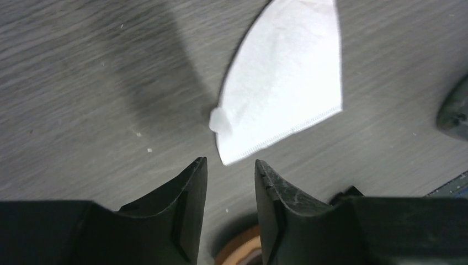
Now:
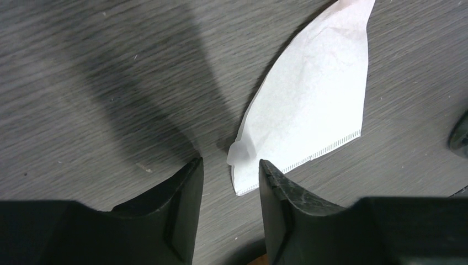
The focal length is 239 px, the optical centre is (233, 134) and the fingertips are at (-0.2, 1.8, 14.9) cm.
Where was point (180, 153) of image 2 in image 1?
[167, 119]
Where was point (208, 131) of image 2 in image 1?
[191, 98]
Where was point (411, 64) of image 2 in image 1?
[386, 40]
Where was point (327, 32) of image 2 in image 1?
[296, 5]
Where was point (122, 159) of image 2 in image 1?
[115, 122]
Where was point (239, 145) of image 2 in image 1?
[221, 113]
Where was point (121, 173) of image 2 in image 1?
[114, 136]
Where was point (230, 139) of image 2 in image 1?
[212, 106]
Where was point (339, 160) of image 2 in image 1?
[323, 135]
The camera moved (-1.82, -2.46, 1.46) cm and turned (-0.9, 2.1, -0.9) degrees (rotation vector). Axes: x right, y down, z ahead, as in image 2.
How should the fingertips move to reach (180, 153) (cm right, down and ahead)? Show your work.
In image 1: (167, 119)
Lens distortion: small
With the camera's turn undone = (167, 119) rotated by (0.9, -2.1, 0.9) degrees = (158, 114)
Shift in y = 114 - 153 = -39 px
Pixels from centre = 114 - 134 = -20 px
Depth = (focal length · move down - pixels from centre · move ahead) / shift = (239 · (-2.46) - (-20) · 1.46) / (-39) = (-587.94 - (-29.2)) / (-39) = -558.74 / (-39) = 14.3 cm
Right of the camera = (x - centre x) · depth / focal length = (180 - 233) · 14.3 / 239 = -3.2 cm
Down from the camera = (y - centre y) · depth / focal length = (153 - 134) · 14.3 / 239 = 1.1 cm
Offset = (right, down, depth) - fingertips = (-3.2, 1.1, 14.3) - (-0.2, 1.8, 14.9) = (-3.0, -0.7, -0.6) cm
Between the fingers? maybe
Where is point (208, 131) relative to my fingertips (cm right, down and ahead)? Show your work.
In image 1: (191, 98)
Lens distortion: small
With the camera's turn undone = (191, 98) rotated by (0.9, -2.1, 0.9) degrees = (182, 93)
Shift in y = 93 - 131 = -38 px
Pixels from centre = 93 - 134 = -41 px
Depth = (focal length · move down - pixels from centre · move ahead) / shift = (239 · (-2.46) - (-41) · 1.46) / (-38) = (-587.94 - (-59.86)) / (-38) = -528.08 / (-38) = 13.9 cm
Right of the camera = (x - centre x) · depth / focal length = (208 - 233) · 13.9 / 239 = -1.5 cm
Down from the camera = (y - centre y) · depth / focal length = (131 - 134) · 13.9 / 239 = -0.2 cm
Offset = (right, down, depth) - fingertips = (-1.5, -0.2, 13.9) - (-0.2, 1.8, 14.9) = (-1.3, -2.0, -1.0) cm
Between the fingers? no
